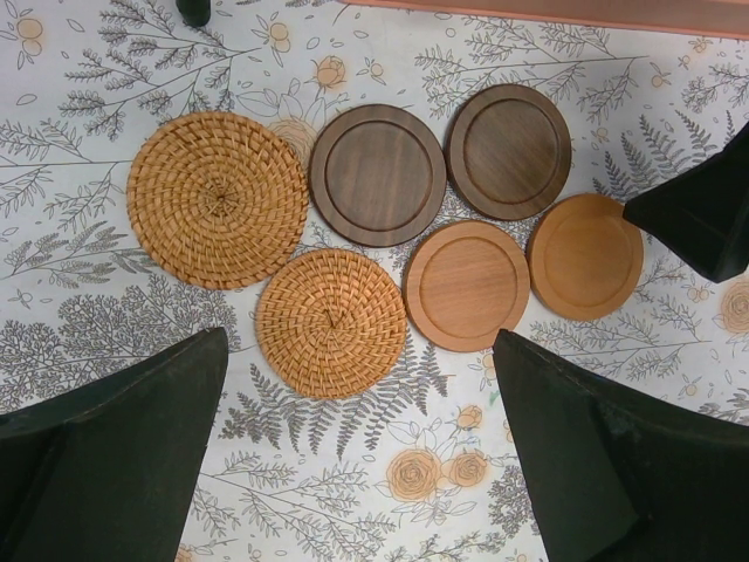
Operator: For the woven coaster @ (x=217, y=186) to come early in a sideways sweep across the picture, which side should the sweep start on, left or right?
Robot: Left.
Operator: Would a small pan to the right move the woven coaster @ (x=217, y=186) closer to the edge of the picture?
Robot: Yes.
